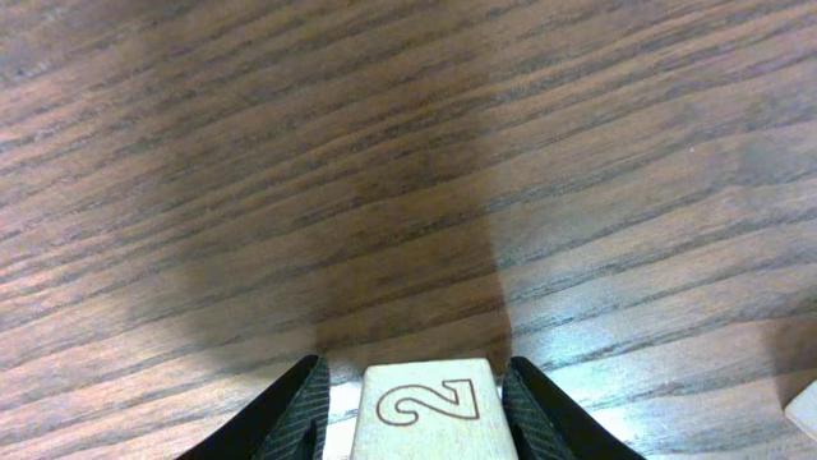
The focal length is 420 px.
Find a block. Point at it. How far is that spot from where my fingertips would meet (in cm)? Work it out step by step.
Where the fingertips would meet: pixel (407, 377), depth ≈ 9.5 cm
Block: pixel (429, 413), depth ≈ 7.5 cm
Ahead = object depth − fingertip depth = 7.5 − 9.5 = -2.0 cm
Right of the fingertips ≈ 0.4 cm
Down from the fingertips ≈ 0.0 cm
Distance = √(ahead² + right² + down²) = √((-2.0)² + 0.4² + 0.0²) = 2.0 cm
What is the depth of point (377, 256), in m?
0.092
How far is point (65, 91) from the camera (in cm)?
8.2
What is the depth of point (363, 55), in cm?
8.0
